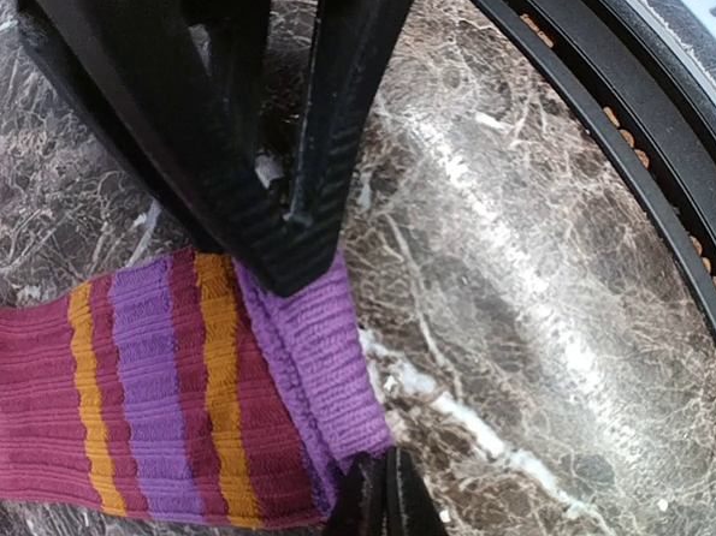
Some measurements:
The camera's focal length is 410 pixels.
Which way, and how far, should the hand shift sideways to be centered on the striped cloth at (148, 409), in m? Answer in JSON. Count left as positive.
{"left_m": 0.069}
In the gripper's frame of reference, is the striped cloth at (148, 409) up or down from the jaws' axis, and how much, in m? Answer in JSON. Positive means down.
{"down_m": -0.003}
